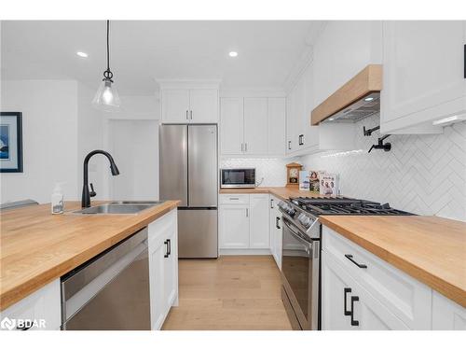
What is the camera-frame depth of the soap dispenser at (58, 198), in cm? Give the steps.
Edges: (57, 183), (57, 214)
Actual size parallel to the image plane ~ 18.7 cm
Apparent size = 214 - 183 = 31 px
Focal length ~ 230 px
Depth = focal length * actual size / apparent size = 230 * 18.7 / 31 = 138.7 cm
